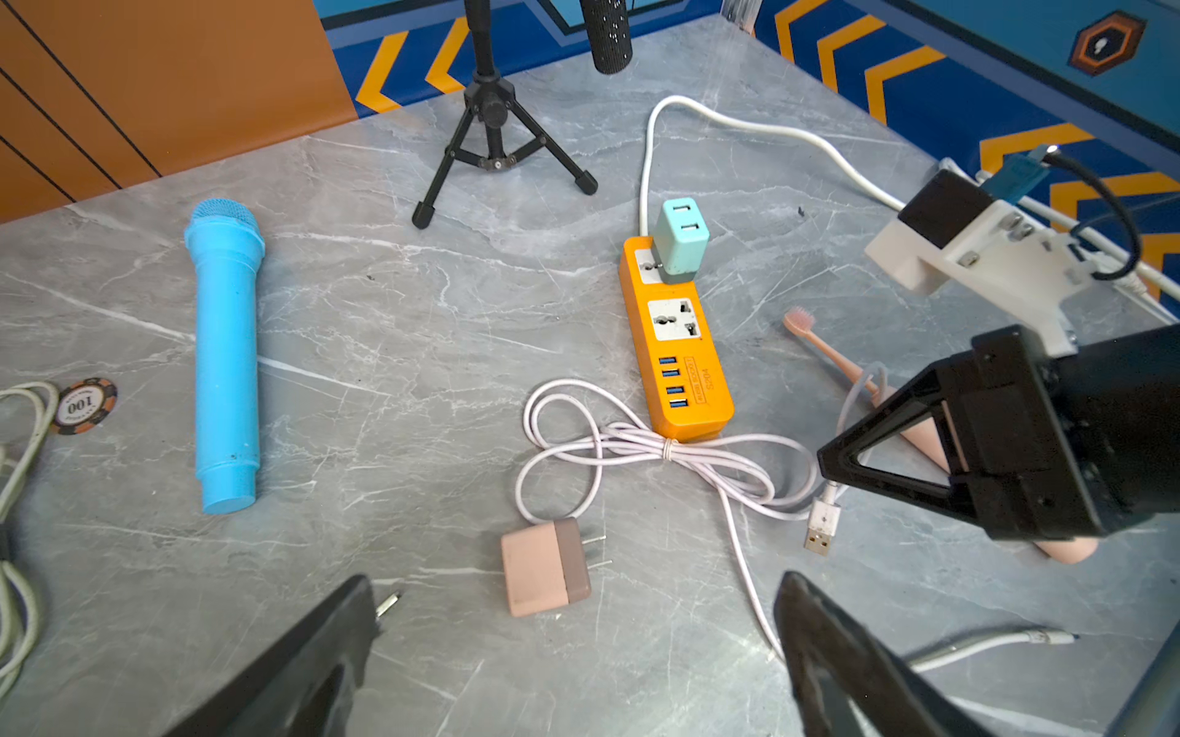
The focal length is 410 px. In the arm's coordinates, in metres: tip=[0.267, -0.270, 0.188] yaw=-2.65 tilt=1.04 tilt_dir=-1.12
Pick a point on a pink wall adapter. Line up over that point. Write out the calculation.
Pink wall adapter: pixel (542, 570)
Spot straight below the gripper: (557, 622)
Offset right in the image ≈ -0.009 m
Offset up in the image ≈ 0.023 m
Image right, in the arm's axes = (cos(yaw), sin(yaw)) = (cos(-2.65), sin(-2.65)) = (-0.882, -0.472)
Image up, in the arm's axes = (-sin(yaw), cos(yaw)) = (0.472, -0.882)
Move = offset right × image right + offset up × image up = -0.009 × (-0.882, -0.472) + 0.023 × (0.472, -0.882) = (0.019, -0.016) m
Target = tip + move = (0.267, -0.270) + (0.019, -0.016) = (0.286, -0.286) m
Length of the move = √(0.019² + (-0.016)²) = 0.025 m
Lined up before the move (within 0.02 m)? 0.025 ≥ 0.02, so no
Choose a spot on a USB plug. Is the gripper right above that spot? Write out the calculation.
USB plug: pixel (823, 527)
Spot straight below the gripper: (557, 622)
Offset right in the image ≈ 0.153 m
Offset up in the image ≈ 0.044 m
Image right, in the arm's axes = (cos(yaw), sin(yaw)) = (cos(-2.65), sin(-2.65)) = (-0.882, -0.472)
Image up, in the arm's axes = (-sin(yaw), cos(yaw)) = (0.472, -0.882)
Move = offset right × image right + offset up × image up = 0.153 × (-0.882, -0.472) + 0.044 × (0.472, -0.882) = (-0.114, -0.111) m
Target = tip + move = (0.267, -0.270) + (-0.114, -0.111) = (0.153, -0.381) m
Length of the move = √((-0.114)² + (-0.111)²) = 0.159 m
Lined up (within 0.02 m)? 0.159 ≥ 0.02, so no
